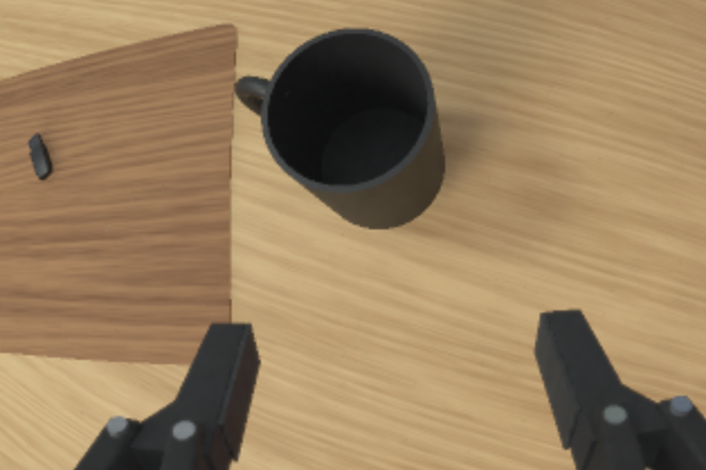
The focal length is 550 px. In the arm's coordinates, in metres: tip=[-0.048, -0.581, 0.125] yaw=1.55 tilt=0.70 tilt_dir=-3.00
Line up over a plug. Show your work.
Plug: pixel (39, 158)
Where the gripper would land if it went straight down: (437, 326)
Offset right in the image ≈ -0.295 m
Offset up in the image ≈ 0.125 m
Image right, in the arm's axes = (cos(yaw), sin(yaw)) = (cos(1.55), sin(1.55)) = (0.021, 1.000)
Image up, in the arm's axes = (-sin(yaw), cos(yaw)) = (-1.000, 0.021)
Move = offset right × image right + offset up × image up = -0.295 × (0.021, 1.000) + 0.125 × (-1.000, 0.021) = (-0.131, -0.292) m
New position = tip + move = (-0.048, -0.581) + (-0.131, -0.292) = (-0.179, -0.873) m
Length of the move = √((-0.131)² + (-0.292)²) = 0.320 m
Lined up before moving (within 0.02 m)? 0.320 ≥ 0.02, so no
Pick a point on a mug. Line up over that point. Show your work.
Mug: pixel (354, 124)
Where the gripper would land if it went straight down: (437, 326)
Offset right in the image ≈ -0.045 m
Offset up in the image ≈ 0.124 m
Image right, in the arm's axes = (cos(yaw), sin(yaw)) = (cos(1.55), sin(1.55)) = (0.021, 1.000)
Image up, in the arm's axes = (-sin(yaw), cos(yaw)) = (-1.000, 0.021)
Move = offset right × image right + offset up × image up = -0.045 × (0.021, 1.000) + 0.124 × (-1.000, 0.021) = (-0.125, -0.042) m
New position = tip + move = (-0.048, -0.581) + (-0.125, -0.042) = (-0.173, -0.623) m
Length of the move = √((-0.125)² + (-0.042)²) = 0.132 m
Lined up before moving (within 0.02 m)? 0.132 ≥ 0.02, so no
